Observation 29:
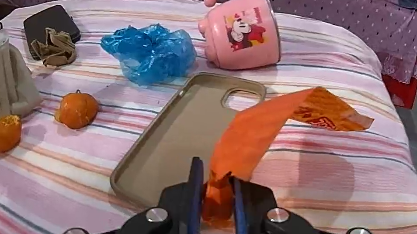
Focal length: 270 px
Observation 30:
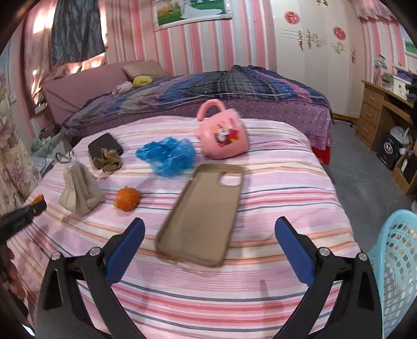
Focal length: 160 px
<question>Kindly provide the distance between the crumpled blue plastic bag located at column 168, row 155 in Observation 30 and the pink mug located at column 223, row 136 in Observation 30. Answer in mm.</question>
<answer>Close to 85 millimetres.</answer>
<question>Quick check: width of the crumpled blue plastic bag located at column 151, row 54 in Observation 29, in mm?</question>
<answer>Around 76 millimetres across.</answer>
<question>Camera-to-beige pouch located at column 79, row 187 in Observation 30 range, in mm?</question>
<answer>It's roughly 182 millimetres from the lens.</answer>
